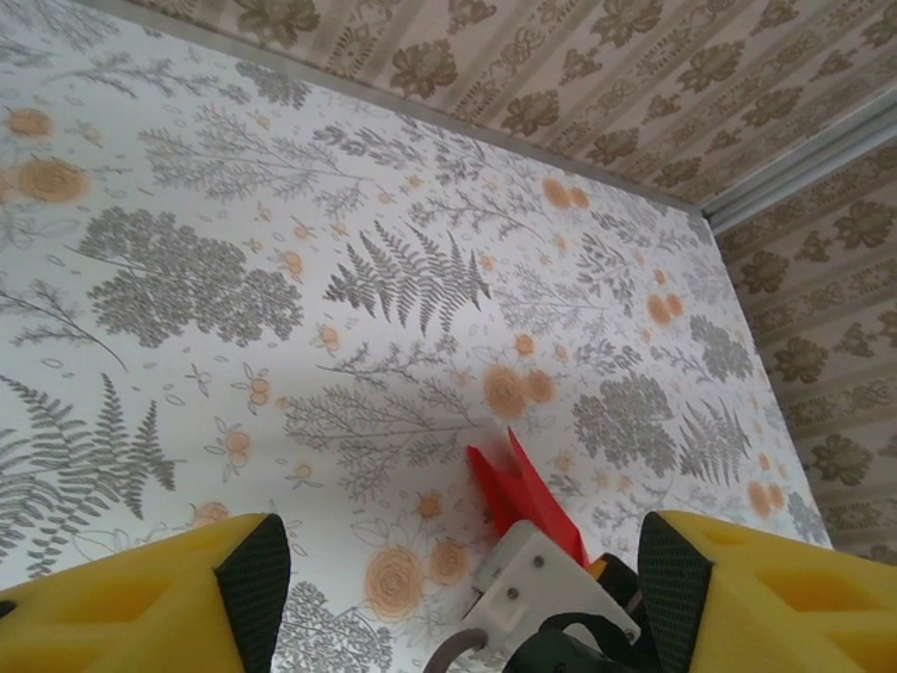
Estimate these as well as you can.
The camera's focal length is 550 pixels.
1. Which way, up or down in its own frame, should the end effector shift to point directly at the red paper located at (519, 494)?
Down
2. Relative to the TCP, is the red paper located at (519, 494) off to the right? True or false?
True
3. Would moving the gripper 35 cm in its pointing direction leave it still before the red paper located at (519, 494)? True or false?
False
